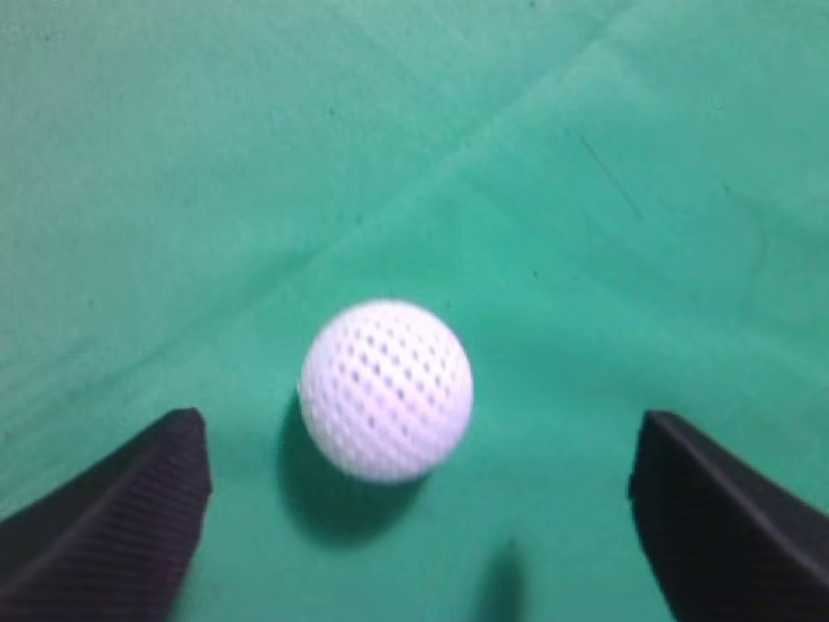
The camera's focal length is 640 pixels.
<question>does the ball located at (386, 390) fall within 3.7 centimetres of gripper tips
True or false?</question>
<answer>true</answer>
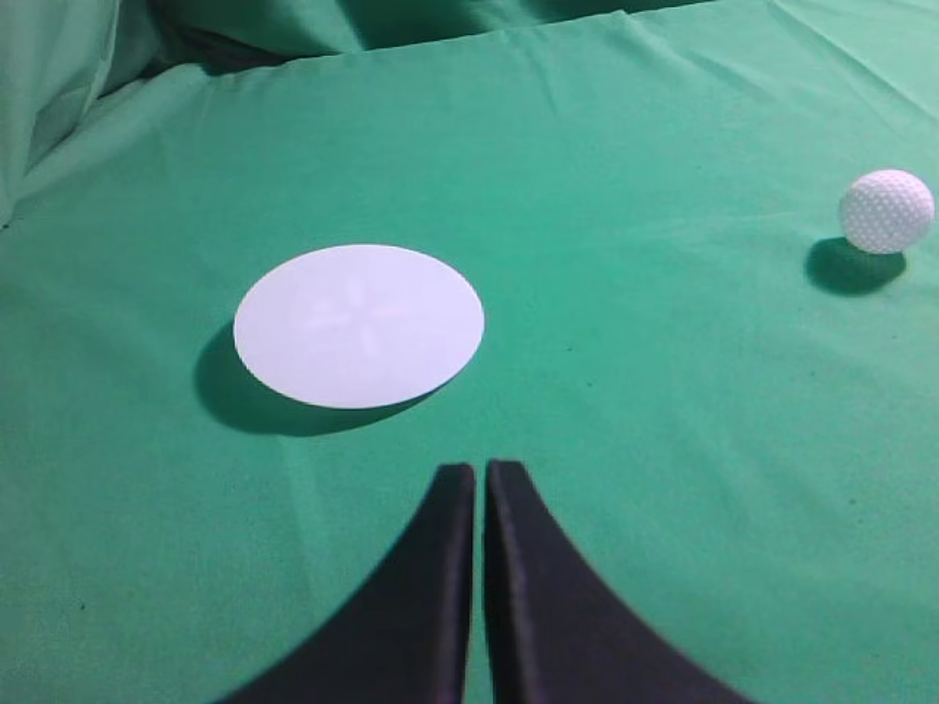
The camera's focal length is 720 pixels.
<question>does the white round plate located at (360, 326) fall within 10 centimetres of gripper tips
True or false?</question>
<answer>false</answer>
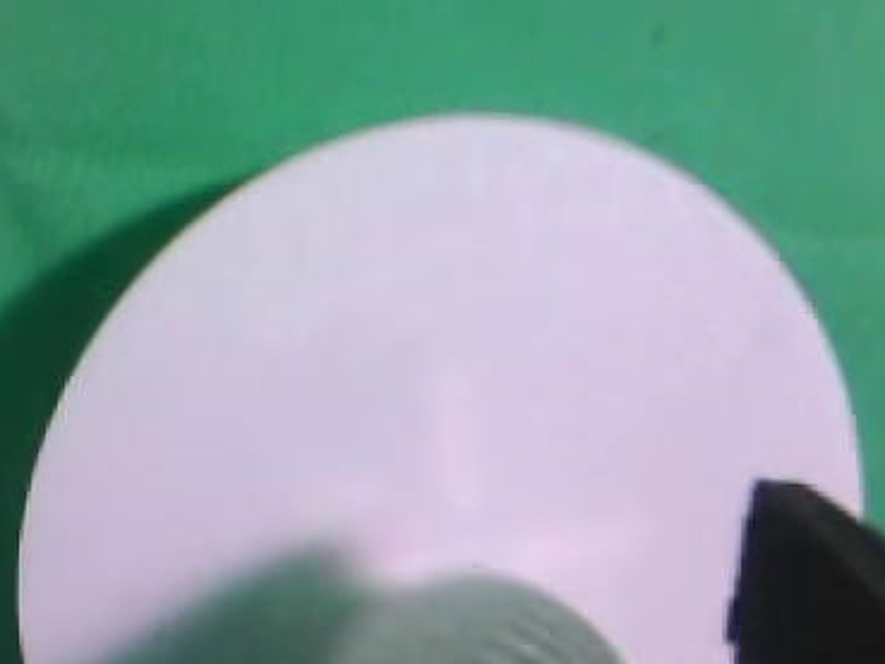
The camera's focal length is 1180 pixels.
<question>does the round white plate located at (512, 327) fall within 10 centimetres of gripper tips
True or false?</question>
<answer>true</answer>
